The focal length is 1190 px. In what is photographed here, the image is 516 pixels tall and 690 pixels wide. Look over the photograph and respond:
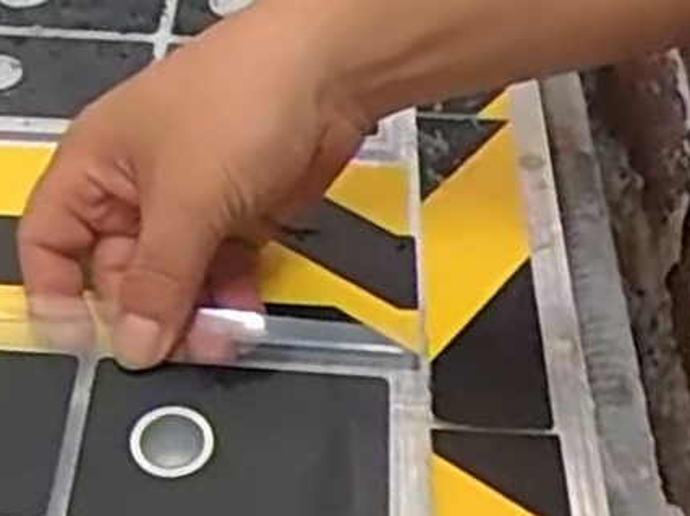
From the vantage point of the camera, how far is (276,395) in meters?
0.38

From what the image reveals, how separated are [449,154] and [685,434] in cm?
19.0

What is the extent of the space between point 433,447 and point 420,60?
0.400 ft

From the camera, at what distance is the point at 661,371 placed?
60.4cm

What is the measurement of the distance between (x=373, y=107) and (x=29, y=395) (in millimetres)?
143

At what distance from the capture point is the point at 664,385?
596 mm

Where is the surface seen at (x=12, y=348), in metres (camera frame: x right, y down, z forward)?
(-0.108, 0.029, 0.384)

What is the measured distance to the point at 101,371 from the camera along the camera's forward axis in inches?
14.96

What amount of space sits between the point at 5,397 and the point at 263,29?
5.51 inches

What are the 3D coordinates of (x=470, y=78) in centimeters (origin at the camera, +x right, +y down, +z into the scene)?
(4.1, -5.8, 39.2)

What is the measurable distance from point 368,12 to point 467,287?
0.370 feet

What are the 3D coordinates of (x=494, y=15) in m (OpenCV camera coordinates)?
(0.046, -0.074, 0.368)

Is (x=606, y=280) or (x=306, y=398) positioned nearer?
(x=306, y=398)

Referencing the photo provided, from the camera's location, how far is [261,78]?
1.200 ft

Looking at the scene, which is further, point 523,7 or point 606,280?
point 606,280

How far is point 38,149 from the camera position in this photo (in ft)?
1.54

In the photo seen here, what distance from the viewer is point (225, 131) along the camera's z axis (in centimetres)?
35.8

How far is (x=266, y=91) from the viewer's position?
0.36m

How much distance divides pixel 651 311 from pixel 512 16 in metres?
0.30

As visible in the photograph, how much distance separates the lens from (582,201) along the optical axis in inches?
19.38
